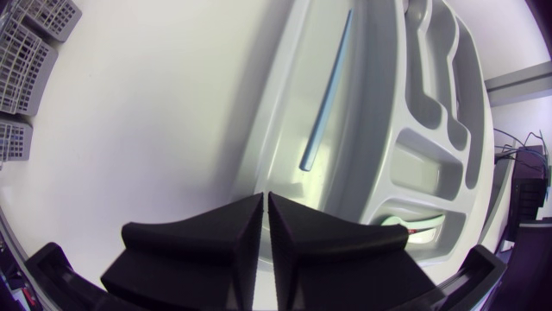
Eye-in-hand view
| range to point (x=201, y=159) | 0.14 meters |
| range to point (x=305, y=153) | 0.13 meters |
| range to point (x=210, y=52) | 0.14 meters |
